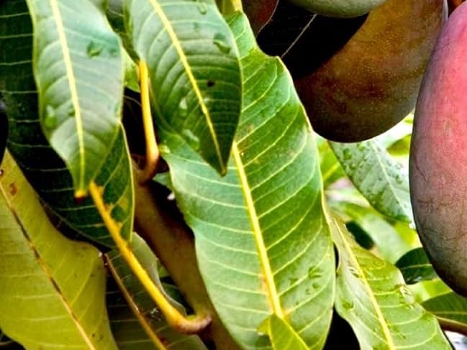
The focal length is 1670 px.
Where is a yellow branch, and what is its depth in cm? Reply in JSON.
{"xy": [143, 274], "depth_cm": 67.3}
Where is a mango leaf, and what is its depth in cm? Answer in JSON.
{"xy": [168, 23], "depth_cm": 57.4}
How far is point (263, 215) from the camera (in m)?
0.69
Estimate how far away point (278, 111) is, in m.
0.69
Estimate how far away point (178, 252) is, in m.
0.70
